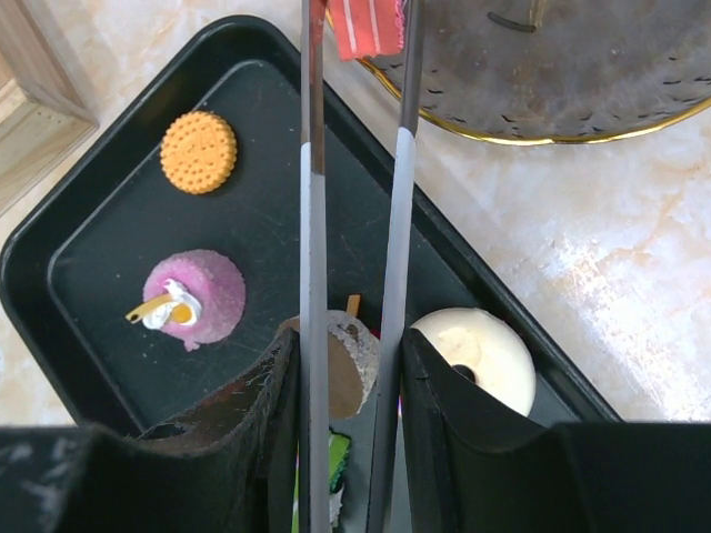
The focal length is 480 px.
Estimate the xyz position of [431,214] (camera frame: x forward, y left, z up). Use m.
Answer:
(0.234, -0.037, 0.025)

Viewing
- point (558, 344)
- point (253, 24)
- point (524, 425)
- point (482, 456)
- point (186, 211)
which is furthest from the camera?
point (186, 211)

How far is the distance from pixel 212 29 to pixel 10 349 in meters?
0.254

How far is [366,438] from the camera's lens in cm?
26.5

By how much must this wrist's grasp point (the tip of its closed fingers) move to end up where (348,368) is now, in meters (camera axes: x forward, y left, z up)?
(0.074, 0.004, -0.026)

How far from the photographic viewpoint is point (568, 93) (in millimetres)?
239

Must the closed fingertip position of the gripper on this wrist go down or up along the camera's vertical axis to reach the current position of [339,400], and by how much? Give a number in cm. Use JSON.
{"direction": "down", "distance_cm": 4.4}

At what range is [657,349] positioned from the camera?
228 mm

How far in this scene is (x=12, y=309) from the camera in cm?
30.3

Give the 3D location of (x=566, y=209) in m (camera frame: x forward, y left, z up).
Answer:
(0.241, -0.107, 0.029)

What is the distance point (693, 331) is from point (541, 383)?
2.98 inches

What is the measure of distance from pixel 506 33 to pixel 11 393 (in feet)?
1.268

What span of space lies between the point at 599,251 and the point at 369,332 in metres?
0.122

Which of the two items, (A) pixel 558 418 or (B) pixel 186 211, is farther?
(B) pixel 186 211

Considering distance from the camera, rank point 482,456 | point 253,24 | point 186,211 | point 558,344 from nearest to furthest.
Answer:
1. point 482,456
2. point 558,344
3. point 253,24
4. point 186,211

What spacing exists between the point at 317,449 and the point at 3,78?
11.20 inches

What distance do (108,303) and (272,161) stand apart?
143 mm

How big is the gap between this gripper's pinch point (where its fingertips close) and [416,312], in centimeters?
11.5

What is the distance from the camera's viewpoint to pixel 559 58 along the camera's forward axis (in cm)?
24.1

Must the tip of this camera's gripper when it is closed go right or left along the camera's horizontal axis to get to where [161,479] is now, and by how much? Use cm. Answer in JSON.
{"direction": "left", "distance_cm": 1.7}

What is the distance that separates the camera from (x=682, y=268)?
0.740 feet

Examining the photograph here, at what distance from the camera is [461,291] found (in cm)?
25.2

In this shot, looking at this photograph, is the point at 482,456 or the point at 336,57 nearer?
the point at 482,456

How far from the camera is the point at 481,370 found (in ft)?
0.715

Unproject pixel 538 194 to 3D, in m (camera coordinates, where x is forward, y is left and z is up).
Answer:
(0.244, -0.094, 0.037)

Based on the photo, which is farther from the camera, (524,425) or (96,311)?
(96,311)

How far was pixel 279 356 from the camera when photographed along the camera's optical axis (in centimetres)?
11.4
